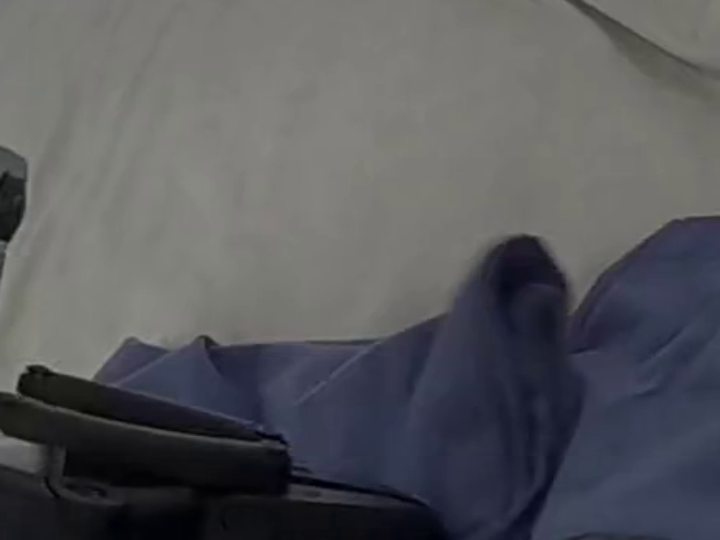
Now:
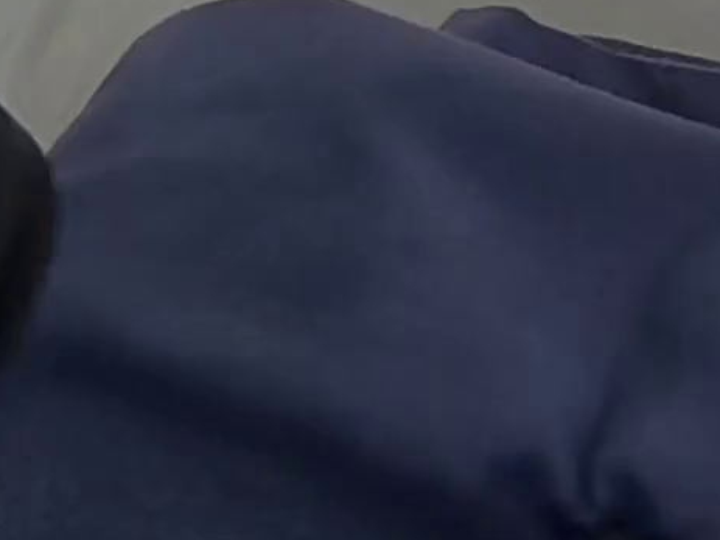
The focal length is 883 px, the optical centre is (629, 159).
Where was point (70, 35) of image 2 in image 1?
[24, 330]
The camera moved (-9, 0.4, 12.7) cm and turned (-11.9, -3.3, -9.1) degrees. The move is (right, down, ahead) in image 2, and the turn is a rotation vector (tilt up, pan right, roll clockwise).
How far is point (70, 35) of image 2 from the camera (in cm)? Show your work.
In image 1: (24, 330)
Lens distortion: too large to triangulate
Depth ≈ 29.7 cm
